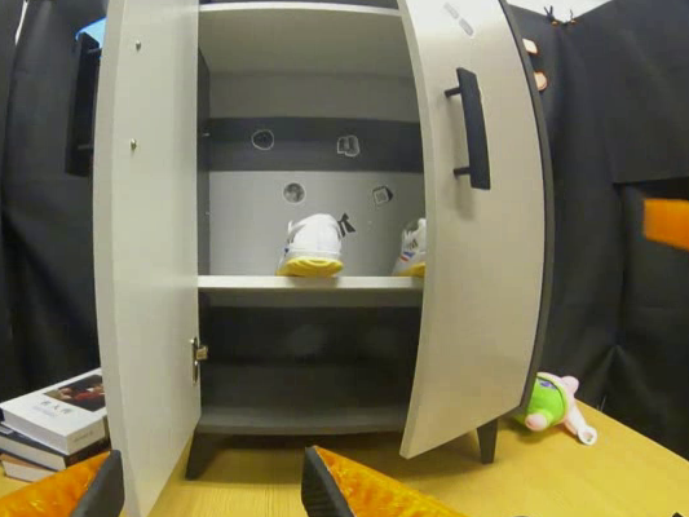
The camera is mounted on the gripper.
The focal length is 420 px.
- Let me know whether the cabinet @ (312, 26) is farther from the camera than 50 in.
(A) No
(B) Yes
- (A)
- Distance of point (160, 287) from the lens?
(A) 29 in
(B) 13 in
- (B)
- Which lies at the greater depth: point (17, 107) or point (167, 263)?
(A) point (167, 263)
(B) point (17, 107)
- (B)
- How far back from the lens is point (313, 211)?
(A) 11 in
(B) 48 in
(C) 18 in
(D) 30 in
- (D)
